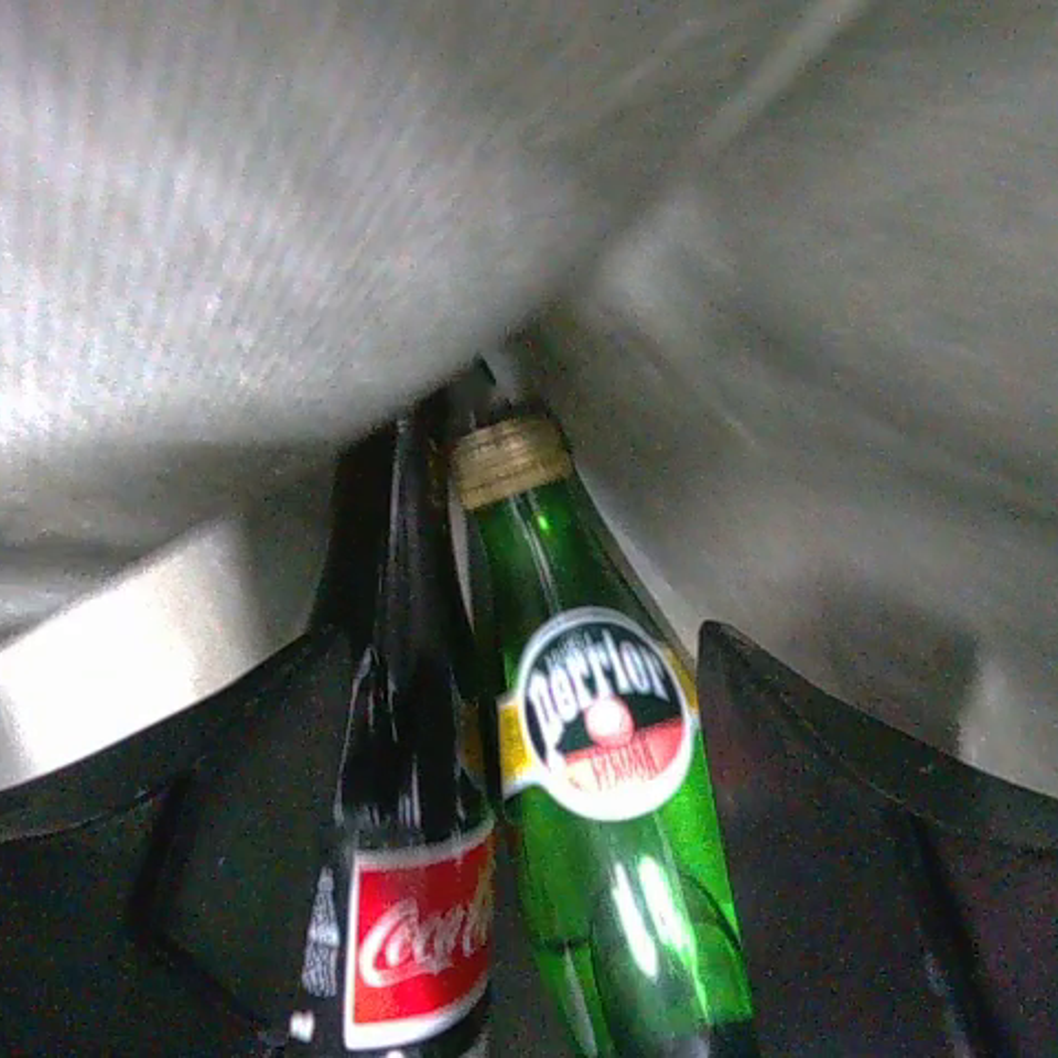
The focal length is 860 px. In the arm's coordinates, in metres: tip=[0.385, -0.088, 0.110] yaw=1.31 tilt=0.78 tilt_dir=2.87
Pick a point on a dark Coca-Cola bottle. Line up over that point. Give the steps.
Dark Coca-Cola bottle: pixel (395, 981)
Where the gripper would land: (521, 593)
Gap right in the picture ≈ -0.029 m
Gap up in the picture ≈ -0.088 m
Picture right, in the arm's axes = (cos(yaw), sin(yaw)) = (cos(1.31), sin(1.31)) = (0.258, 0.966)
Picture up, in the arm's axes = (-sin(yaw), cos(yaw)) = (-0.966, 0.258)
Move = gap right · picture right + gap up · picture up = -0.029 · (0.258, 0.966) + (-0.088) · (-0.966, 0.258) = (0.078, -0.051) m
Goal = tip + move = (0.385, -0.088) + (0.078, -0.051) = (0.463, -0.139) m
Distance to move = √(0.078² + (-0.051)²) = 0.093 m
Lined up before the move (within 0.02 m)? 0.093 ≥ 0.02, so no
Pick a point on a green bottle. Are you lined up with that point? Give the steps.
Green bottle: pixel (600, 783)
Where the gripper would land: (521, 593)
Gap right in the picture ≈ 0.017 m
Gap up in the picture ≈ -0.041 m
Picture right, in the arm's axes = (cos(yaw), sin(yaw)) = (cos(1.31), sin(1.31)) = (0.258, 0.966)
Picture up, in the arm's axes = (-sin(yaw), cos(yaw)) = (-0.966, 0.258)
Move = gap right · picture right + gap up · picture up = 0.017 · (0.258, 0.966) + (-0.041) · (-0.966, 0.258) = (0.044, 0.006) m
Goal = tip + move = (0.385, -0.088) + (0.044, 0.006) = (0.429, -0.082) m
Distance to move = √(0.044² + 0.006²) = 0.044 m
Lined up (within 0.02 m)? 0.044 ≥ 0.02, so no
